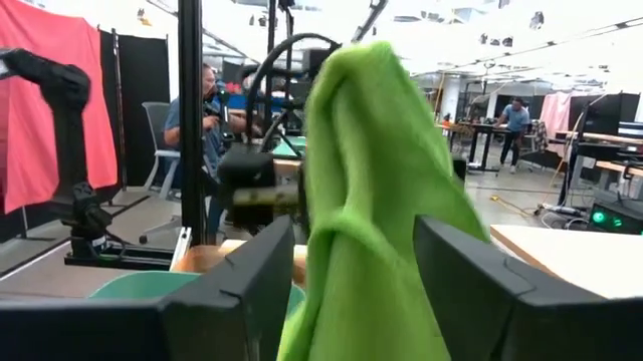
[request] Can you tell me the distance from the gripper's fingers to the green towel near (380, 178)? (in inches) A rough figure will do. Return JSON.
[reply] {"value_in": 1}
